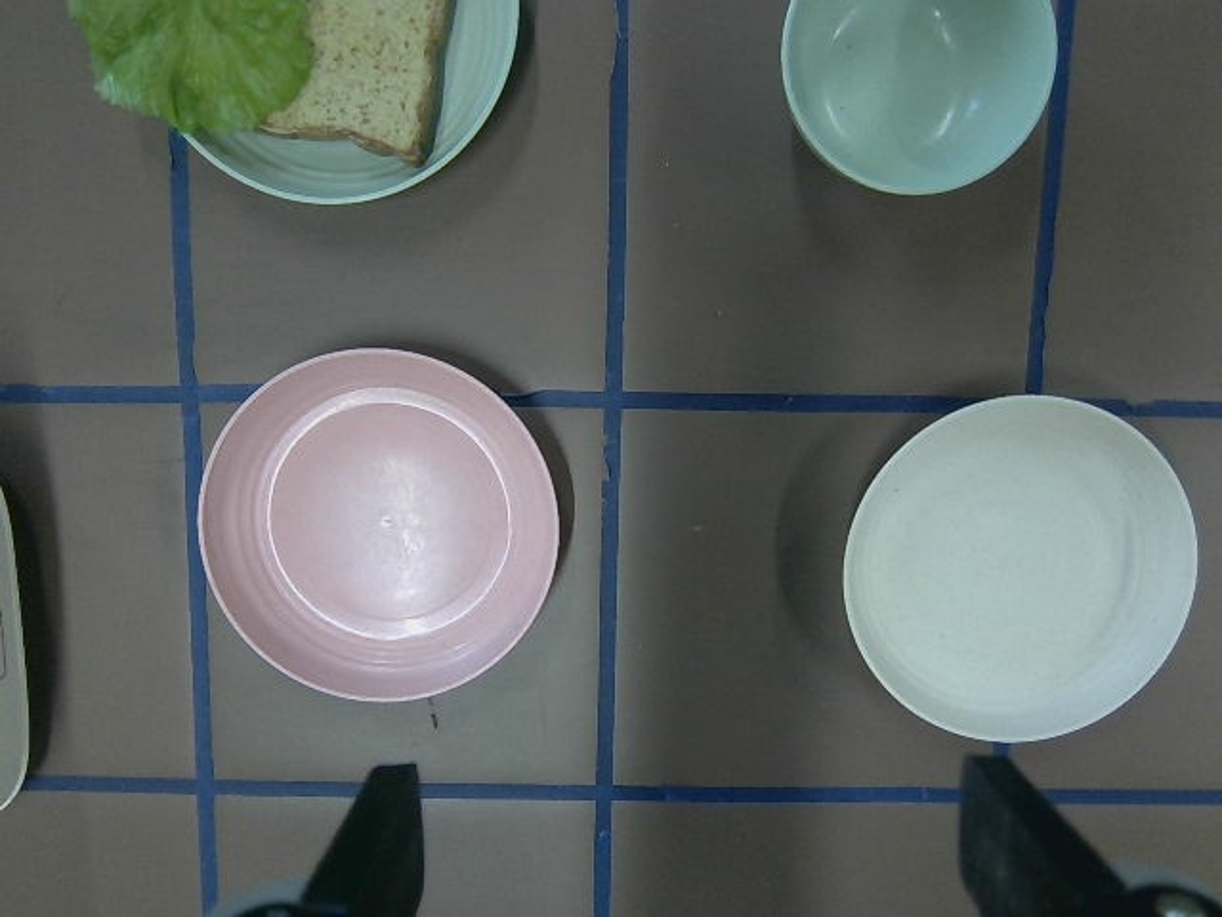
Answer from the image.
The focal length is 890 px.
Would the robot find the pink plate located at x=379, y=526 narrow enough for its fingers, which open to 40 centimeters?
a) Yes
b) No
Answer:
a) Yes
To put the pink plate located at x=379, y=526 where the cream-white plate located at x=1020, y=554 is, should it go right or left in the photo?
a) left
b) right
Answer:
b) right
